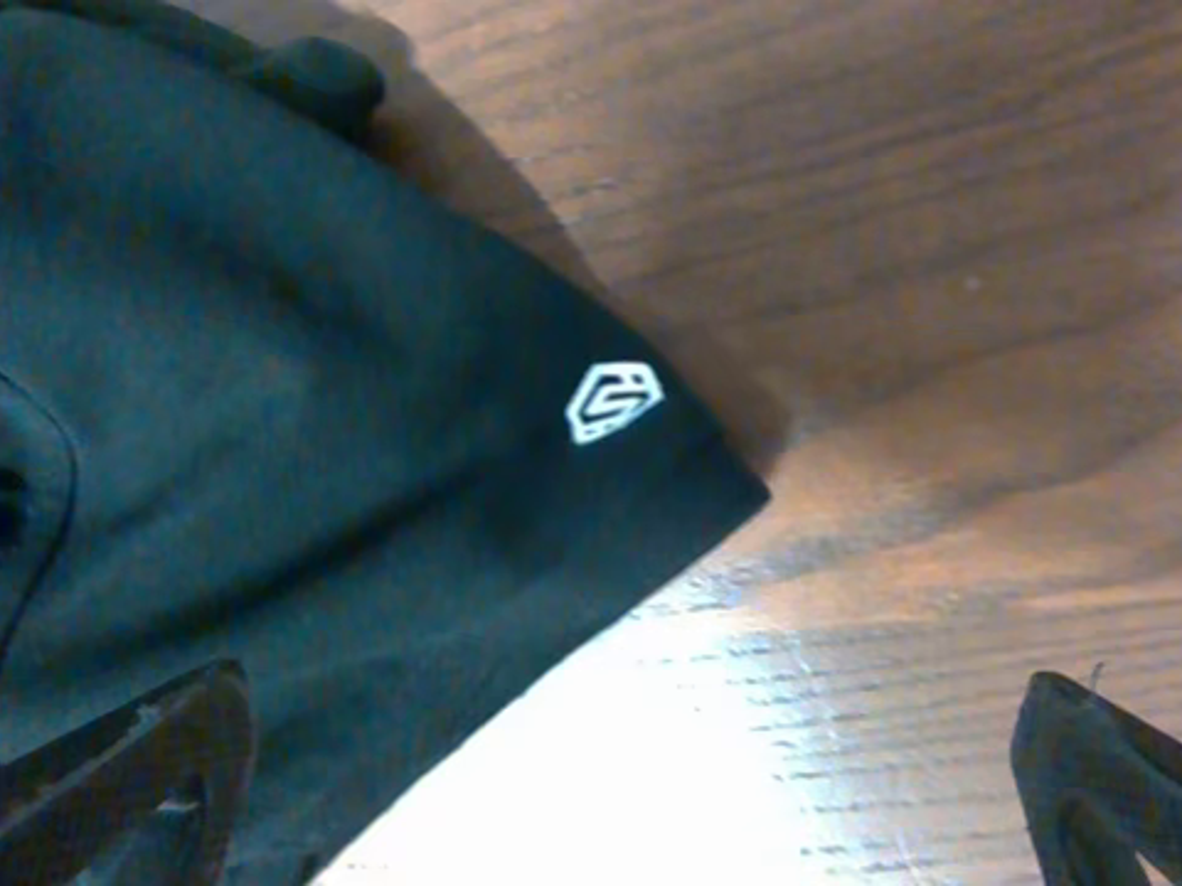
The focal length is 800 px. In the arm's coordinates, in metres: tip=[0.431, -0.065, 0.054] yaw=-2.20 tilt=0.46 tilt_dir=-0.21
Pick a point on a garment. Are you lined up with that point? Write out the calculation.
Garment: at (279, 439)
Spot straight below the gripper: (701, 613)
Offset right in the picture: about -0.074 m
Offset up in the picture: about 0.034 m
Picture right, in the arm's axes = (cos(yaw), sin(yaw)) = (cos(-2.20), sin(-2.20)) = (-0.589, -0.808)
Picture up, in the arm's axes = (-sin(yaw), cos(yaw)) = (0.808, -0.589)
Move = offset right * picture right + offset up * picture up = -0.074 * (-0.589, -0.808) + 0.034 * (0.808, -0.589) = (0.071, 0.040) m
New position = tip + move = (0.431, -0.065) + (0.071, 0.040) = (0.502, -0.025) m
Distance to move = sqrt(0.071^2 + 0.040^2) = 0.081 m
Lined up (within 0.02 m)? 0.081 >= 0.02, so no
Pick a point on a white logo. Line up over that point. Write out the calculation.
White logo: at (619, 395)
Spot straight below the gripper: (701, 613)
Offset right in the picture: about -0.015 m
Offset up in the picture: about 0.042 m
Picture right, in the arm's axes = (cos(yaw), sin(yaw)) = (cos(-2.20), sin(-2.20)) = (-0.589, -0.808)
Picture up, in the arm's axes = (-sin(yaw), cos(yaw)) = (0.808, -0.589)
Move = offset right * picture right + offset up * picture up = -0.015 * (-0.589, -0.808) + 0.042 * (0.808, -0.589) = (0.043, -0.013) m
New position = tip + move = (0.431, -0.065) + (0.043, -0.013) = (0.474, -0.078) m
Distance to move = sqrt(0.043^2 + (-0.013)^2) = 0.045 m
Lined up to begin with (within 0.02 m)? 0.045 >= 0.02, so no
